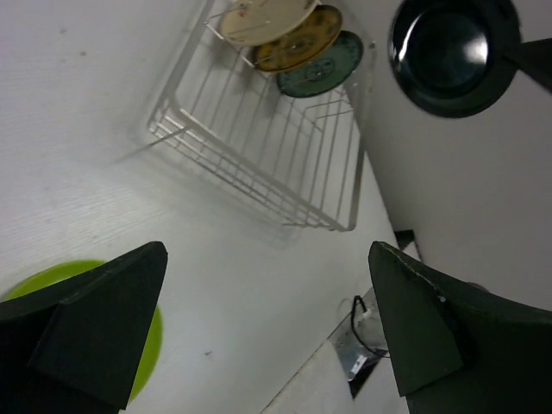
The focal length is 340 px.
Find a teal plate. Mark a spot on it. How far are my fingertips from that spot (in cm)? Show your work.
Where the fingertips would meet: pixel (265, 248), depth ≈ 14.9 cm
Teal plate: pixel (330, 69), depth ≈ 52.3 cm
Ahead = object depth − fingertip depth = 52.3 − 14.9 = 37.4 cm
Right of the fingertips ≈ 8.8 cm
Down from the fingertips ≈ -23.8 cm
Distance = √(ahead² + right² + down²) = √(37.4² + 8.8² + (-23.8)²) = 45.2 cm
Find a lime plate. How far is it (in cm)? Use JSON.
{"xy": [58, 273], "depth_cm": 29.7}
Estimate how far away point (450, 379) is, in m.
0.08
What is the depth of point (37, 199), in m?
0.30
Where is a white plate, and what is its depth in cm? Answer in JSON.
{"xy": [255, 21], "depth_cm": 46.9}
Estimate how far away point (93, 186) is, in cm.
34.1
